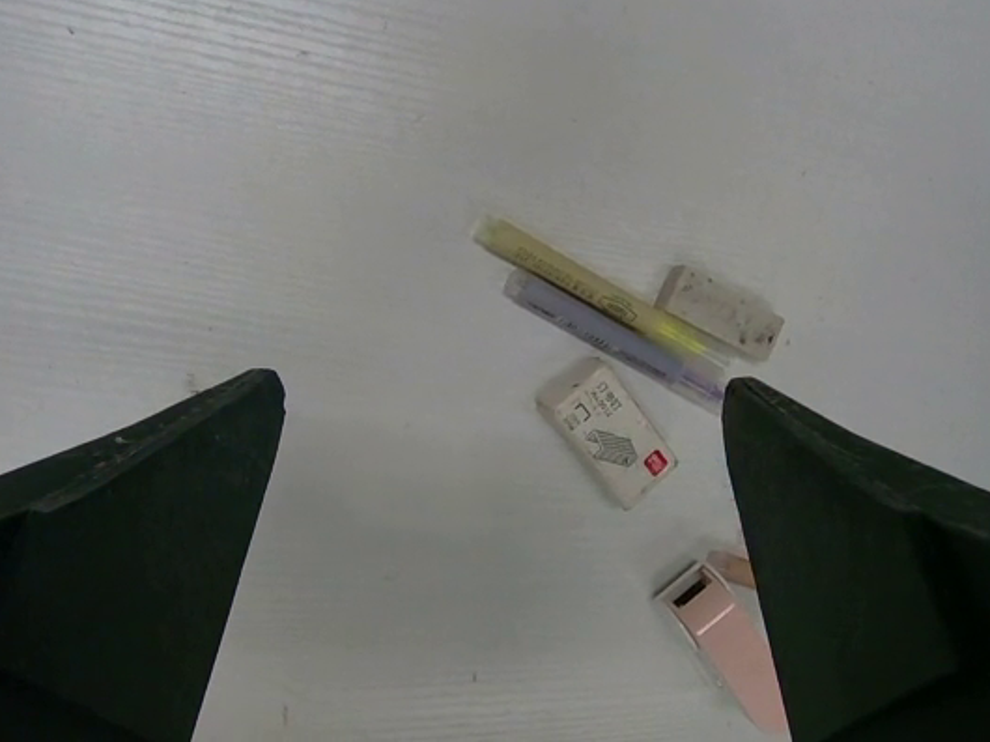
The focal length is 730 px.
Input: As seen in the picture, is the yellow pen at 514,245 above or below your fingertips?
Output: above
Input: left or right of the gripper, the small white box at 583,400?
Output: right
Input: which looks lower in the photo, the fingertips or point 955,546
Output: point 955,546
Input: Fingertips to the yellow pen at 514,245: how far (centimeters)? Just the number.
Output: 13.0
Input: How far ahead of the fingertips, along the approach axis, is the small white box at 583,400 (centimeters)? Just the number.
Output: 6.7
